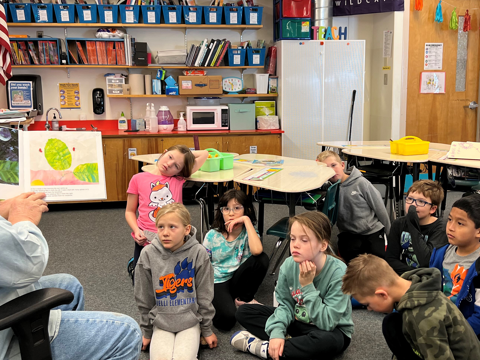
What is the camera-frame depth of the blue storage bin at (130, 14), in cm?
557.4
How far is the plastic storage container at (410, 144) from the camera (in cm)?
435.5
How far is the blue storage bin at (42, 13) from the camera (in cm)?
546.5
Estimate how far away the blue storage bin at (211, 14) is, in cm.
577.0
